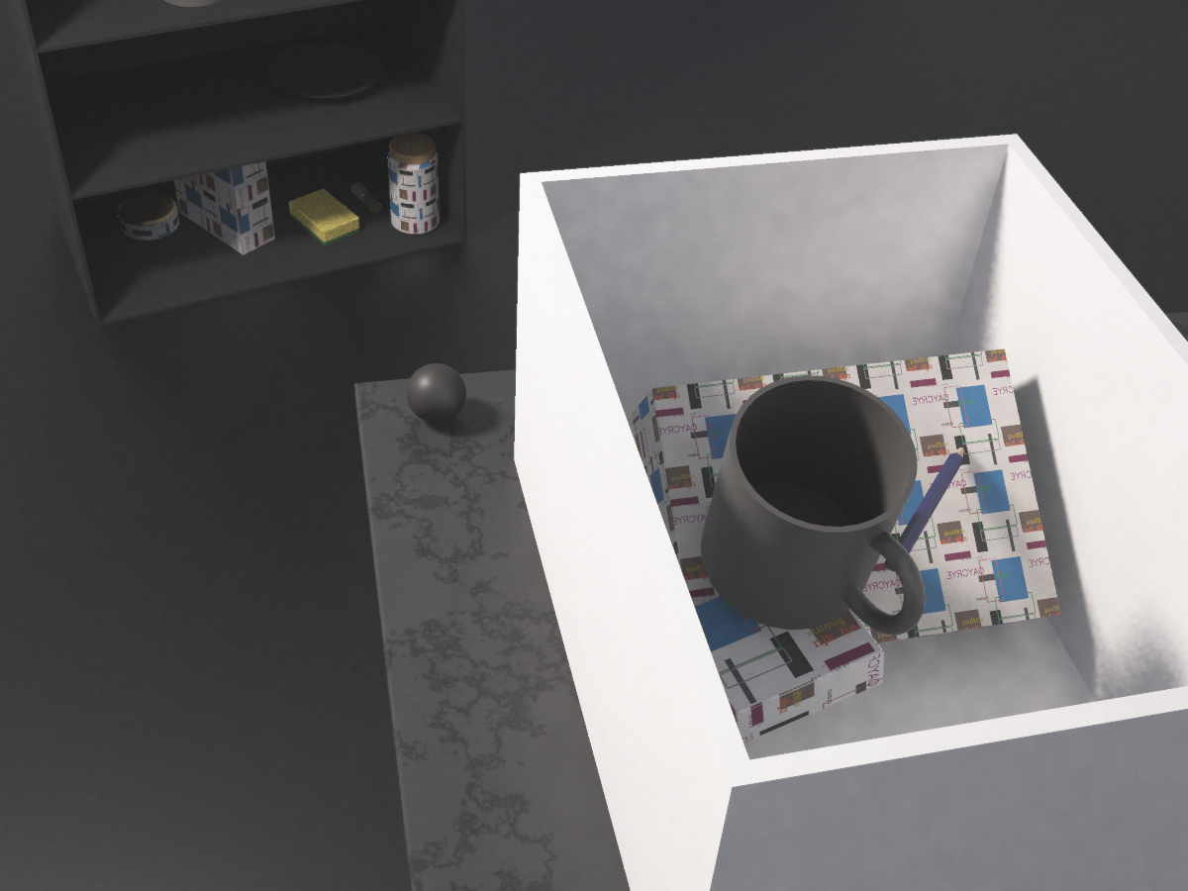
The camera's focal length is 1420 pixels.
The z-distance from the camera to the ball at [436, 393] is 93 centimetres.
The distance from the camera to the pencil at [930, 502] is 76 centimetres.
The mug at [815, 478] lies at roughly 76 centimetres from the camera.
